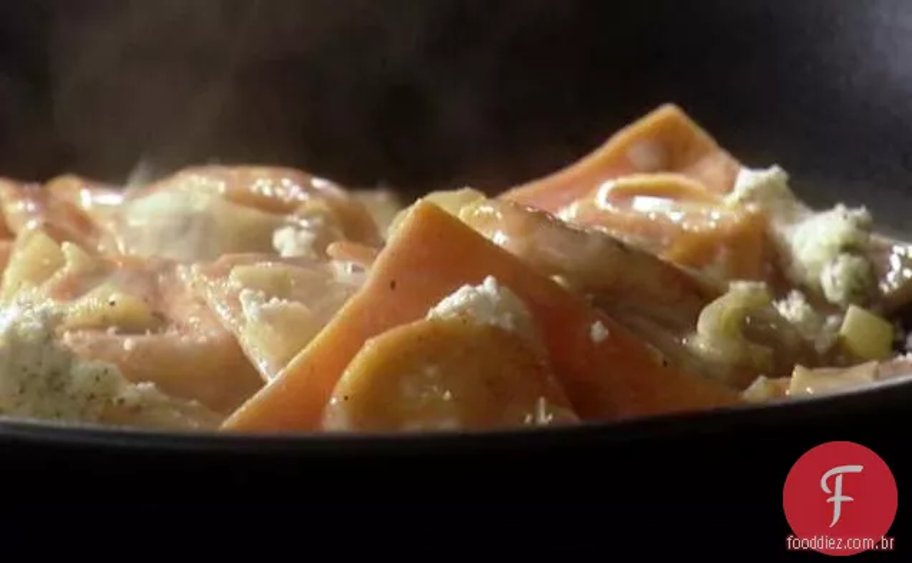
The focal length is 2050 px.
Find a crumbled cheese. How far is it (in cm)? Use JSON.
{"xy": [812, 238], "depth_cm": 41.5}
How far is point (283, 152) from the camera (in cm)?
50.2
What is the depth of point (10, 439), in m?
0.25
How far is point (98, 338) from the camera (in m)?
0.35
